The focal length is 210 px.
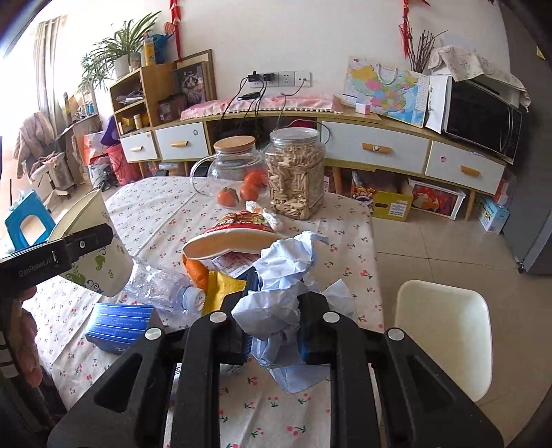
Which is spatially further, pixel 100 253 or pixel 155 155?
pixel 155 155

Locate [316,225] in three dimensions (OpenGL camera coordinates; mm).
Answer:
(70, 0, -372)

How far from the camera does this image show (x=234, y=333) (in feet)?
0.231

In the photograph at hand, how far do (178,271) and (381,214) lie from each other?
837 mm

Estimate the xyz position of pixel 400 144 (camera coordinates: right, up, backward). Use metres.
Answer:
(0.507, 0.331, -0.721)

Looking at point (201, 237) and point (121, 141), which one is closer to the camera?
point (201, 237)

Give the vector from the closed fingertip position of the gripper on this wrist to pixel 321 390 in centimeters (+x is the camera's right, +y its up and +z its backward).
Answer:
(4.7, -13.8, -4.0)

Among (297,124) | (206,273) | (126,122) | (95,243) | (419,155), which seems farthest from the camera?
(126,122)

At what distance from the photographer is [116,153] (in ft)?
4.042

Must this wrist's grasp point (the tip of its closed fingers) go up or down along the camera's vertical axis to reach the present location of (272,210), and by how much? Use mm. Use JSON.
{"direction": "up", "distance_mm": 65}

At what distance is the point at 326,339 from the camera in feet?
0.221

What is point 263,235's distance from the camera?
0.257 m

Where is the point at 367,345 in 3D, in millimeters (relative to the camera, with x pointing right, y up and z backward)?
(34, -45, -65)

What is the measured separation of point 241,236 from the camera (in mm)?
255

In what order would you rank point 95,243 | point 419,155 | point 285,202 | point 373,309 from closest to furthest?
point 95,243, point 373,309, point 285,202, point 419,155

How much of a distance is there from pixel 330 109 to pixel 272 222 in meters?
0.656

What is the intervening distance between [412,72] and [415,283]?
0.978 meters

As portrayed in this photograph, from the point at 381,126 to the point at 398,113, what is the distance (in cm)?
20.2

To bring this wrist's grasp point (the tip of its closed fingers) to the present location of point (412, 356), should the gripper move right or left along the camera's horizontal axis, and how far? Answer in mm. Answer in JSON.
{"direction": "right", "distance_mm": 44}

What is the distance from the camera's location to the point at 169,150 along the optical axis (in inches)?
42.13

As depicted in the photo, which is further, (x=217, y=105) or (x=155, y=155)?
(x=155, y=155)

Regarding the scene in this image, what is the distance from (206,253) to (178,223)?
0.186m

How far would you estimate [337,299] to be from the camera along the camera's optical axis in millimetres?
106

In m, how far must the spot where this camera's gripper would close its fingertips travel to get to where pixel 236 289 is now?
0.112

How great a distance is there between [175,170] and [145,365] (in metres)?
1.323

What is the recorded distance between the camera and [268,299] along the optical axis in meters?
0.074

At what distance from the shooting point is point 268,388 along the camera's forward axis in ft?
0.572
